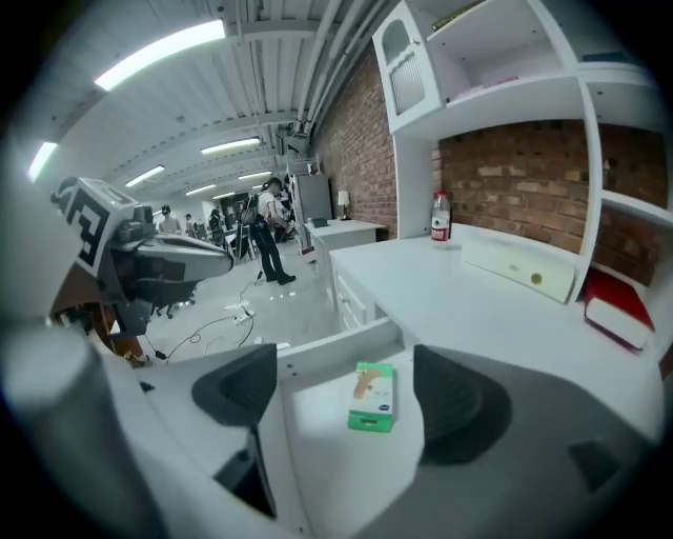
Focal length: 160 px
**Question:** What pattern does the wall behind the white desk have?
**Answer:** Brick pattern

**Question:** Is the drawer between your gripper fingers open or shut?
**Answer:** Open

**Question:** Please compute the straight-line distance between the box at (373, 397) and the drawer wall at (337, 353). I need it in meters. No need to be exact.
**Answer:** Straight line: 0.1 m.

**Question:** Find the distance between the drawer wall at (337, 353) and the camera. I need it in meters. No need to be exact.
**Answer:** Approximately 0.3 m.

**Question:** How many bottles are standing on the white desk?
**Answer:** There is one bottle on the desk.

